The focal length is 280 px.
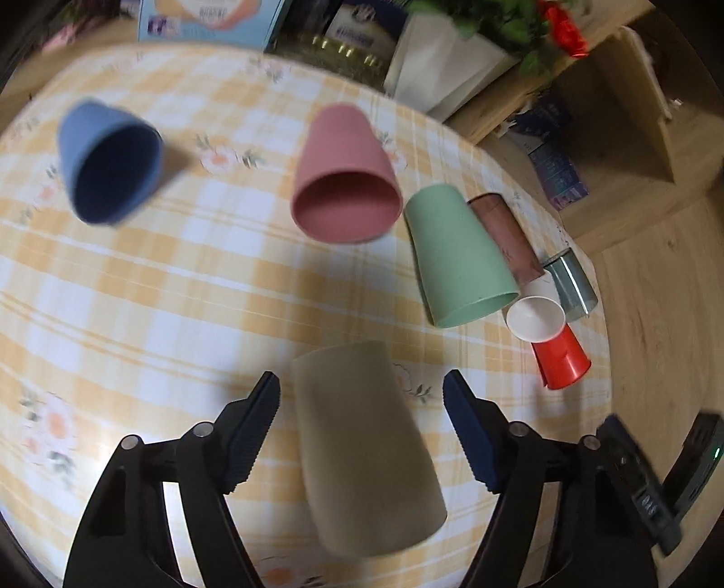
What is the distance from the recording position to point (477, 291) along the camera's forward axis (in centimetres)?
16.9

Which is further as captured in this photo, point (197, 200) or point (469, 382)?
point (469, 382)

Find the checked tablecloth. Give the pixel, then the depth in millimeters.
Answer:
[181,290], 144 millimeters

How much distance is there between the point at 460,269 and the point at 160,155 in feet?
0.706

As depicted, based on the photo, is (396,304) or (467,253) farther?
(396,304)

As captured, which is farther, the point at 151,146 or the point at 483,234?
the point at 483,234

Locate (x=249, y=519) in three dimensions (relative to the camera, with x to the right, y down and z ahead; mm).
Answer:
(-67, 131, 119)

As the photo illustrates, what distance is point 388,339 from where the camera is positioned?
19.9 centimetres

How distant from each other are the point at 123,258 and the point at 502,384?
1.095 feet

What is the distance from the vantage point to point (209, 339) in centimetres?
14.5

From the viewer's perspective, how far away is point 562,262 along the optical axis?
0.988 feet

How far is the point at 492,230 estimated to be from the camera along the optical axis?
8.77 inches

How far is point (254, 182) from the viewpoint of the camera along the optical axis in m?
0.188

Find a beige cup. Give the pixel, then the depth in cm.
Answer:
(362,448), 12.4 cm

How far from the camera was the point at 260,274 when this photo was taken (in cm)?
17.1

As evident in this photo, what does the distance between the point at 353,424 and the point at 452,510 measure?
0.149 m

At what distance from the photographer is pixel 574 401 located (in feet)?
1.038

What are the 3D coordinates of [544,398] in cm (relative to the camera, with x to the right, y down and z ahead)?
(22.7, 12.1, 27.4)

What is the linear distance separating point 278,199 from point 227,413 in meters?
0.162
